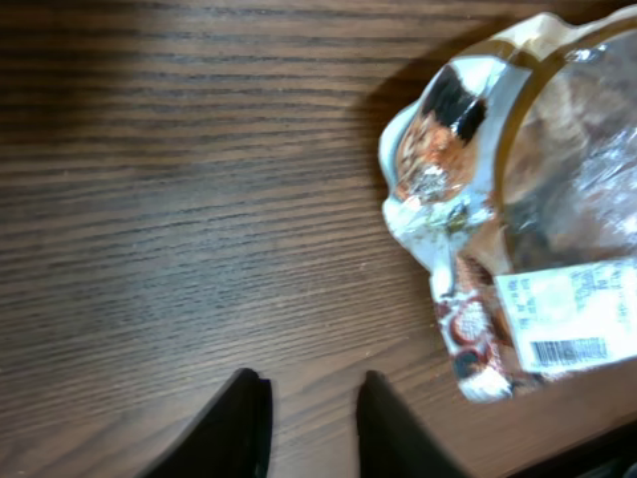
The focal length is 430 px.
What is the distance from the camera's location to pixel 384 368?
7.79 inches

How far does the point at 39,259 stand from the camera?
110mm

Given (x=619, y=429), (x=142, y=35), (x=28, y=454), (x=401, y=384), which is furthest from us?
(x=619, y=429)

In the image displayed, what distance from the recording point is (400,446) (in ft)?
0.203

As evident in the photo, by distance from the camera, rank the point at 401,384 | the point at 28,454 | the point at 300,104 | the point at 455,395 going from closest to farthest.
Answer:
the point at 300,104, the point at 28,454, the point at 401,384, the point at 455,395

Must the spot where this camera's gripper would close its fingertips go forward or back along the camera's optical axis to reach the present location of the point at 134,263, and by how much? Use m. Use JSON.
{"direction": "forward", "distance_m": 0.027}

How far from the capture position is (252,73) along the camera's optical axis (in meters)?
0.107

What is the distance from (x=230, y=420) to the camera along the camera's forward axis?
0.224ft

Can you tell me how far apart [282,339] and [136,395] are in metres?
0.055

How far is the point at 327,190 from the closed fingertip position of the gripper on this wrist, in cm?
6.3

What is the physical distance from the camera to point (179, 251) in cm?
12.5

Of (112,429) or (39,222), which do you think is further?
(112,429)

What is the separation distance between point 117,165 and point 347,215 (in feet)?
0.232

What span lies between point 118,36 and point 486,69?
0.089 metres

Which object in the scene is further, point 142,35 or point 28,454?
point 28,454

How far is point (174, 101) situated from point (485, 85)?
3.09 inches

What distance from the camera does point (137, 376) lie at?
14.4 cm

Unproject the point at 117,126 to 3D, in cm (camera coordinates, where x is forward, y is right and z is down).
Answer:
(10.1, -4.8, -2.7)

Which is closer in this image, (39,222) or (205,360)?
(39,222)

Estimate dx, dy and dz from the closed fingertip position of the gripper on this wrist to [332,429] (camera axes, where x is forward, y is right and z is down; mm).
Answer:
(114, 11, 59)

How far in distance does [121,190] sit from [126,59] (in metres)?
0.032

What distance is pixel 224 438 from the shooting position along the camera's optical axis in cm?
6.3

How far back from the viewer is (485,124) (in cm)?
11.5

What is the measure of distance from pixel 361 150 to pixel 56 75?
0.266 ft

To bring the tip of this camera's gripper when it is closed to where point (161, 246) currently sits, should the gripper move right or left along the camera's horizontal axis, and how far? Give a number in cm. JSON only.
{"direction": "left", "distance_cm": 4.1}

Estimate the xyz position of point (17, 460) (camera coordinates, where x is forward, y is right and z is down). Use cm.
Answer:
(14.4, -10.4, 7.7)

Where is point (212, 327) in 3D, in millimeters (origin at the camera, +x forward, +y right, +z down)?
(146, -36, 30)
